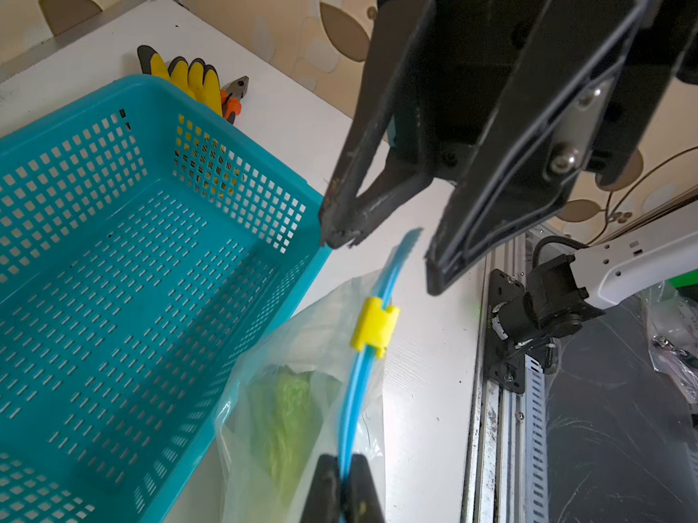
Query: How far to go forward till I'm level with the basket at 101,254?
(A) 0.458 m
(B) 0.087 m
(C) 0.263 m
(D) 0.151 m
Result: (C) 0.263 m
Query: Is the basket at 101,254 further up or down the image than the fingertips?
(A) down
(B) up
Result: (B) up
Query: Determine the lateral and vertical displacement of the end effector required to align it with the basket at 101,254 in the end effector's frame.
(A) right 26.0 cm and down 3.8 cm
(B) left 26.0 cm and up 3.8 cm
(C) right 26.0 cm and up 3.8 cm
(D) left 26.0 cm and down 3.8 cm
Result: (D) left 26.0 cm and down 3.8 cm
